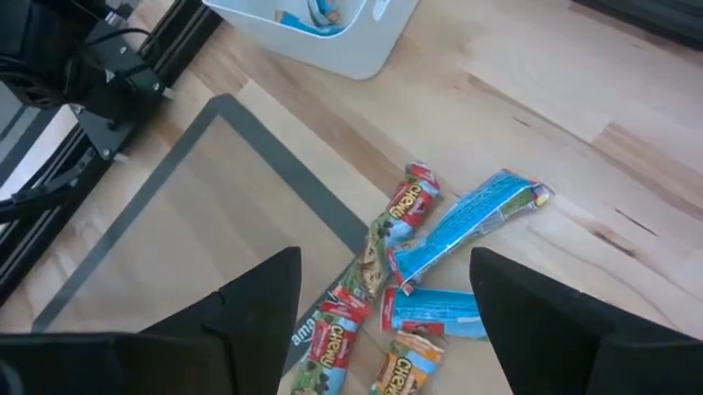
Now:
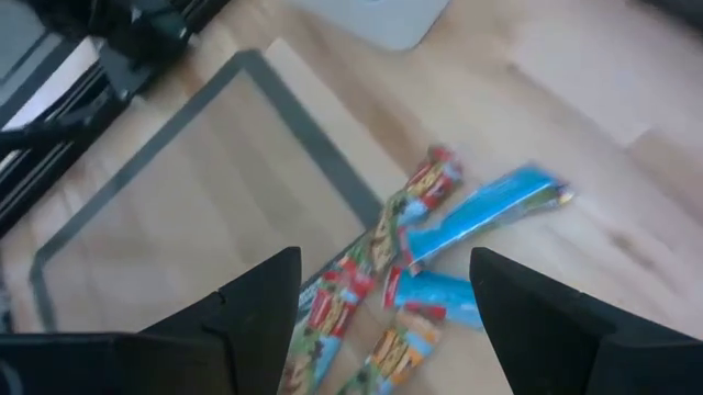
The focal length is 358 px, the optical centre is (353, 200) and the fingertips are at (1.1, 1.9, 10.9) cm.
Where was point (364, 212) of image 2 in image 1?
[351, 240]
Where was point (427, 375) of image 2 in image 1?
[434, 393]
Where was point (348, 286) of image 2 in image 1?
[345, 315]
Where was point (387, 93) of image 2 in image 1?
[359, 120]
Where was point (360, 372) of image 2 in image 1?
out of view
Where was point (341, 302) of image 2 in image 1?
[339, 331]
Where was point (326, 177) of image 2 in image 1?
[310, 209]
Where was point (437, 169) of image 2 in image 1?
[416, 187]
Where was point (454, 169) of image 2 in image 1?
[431, 185]
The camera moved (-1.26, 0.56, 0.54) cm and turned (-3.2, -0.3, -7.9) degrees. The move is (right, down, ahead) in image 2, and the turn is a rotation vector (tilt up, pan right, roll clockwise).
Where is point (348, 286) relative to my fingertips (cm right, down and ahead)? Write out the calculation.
In image 1: (345, 315)
Lens distortion: small
Without the rotation = (345, 315) rotated by (3.2, 0.3, 7.9) degrees = (333, 291)
Shift in x = 333 - 348 = -15 px
Pixels from centre = 333 - 353 = -20 px
Depth = (focal length × move right - pixels from centre × move ahead) / shift = (358 × (-1.26) - (-20) × 0.54) / (-15) = (-451.08 - (-10.8)) / (-15) = -440.28 / (-15) = 29.4 cm
Right of the camera = (x - centre x) × depth / focal length = (348 - 353) × 29.4 / 358 = -0.4 cm
Down from the camera = (y - centre y) × depth / focal length = (286 - 200) × 29.4 / 358 = 7.1 cm
From the fingertips = (right, down, depth) - fingertips = (-0.4, 7.1, 29.4) - (1.1, 1.9, 10.9) = (-1.5, 5.2, 18.5) cm
Between the fingers? no
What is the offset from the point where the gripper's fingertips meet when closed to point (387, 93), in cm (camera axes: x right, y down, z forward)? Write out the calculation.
In image 1: (359, 120)
Lens distortion: small, but the shift is too small to rely on once the turn is undone
Depth ≈ 33.5 cm
Right of the camera = (x - centre x) × depth / focal length = (387 - 353) × 33.5 / 358 = 3.2 cm
Down from the camera = (y - centre y) × depth / focal length = (93 - 200) × 33.5 / 358 = -10.0 cm
From the fingertips = (right, down, depth) - fingertips = (3.2, -10.0, 33.5) - (1.1, 1.9, 10.9) = (2.1, -11.9, 22.6) cm
Between the fingers? no
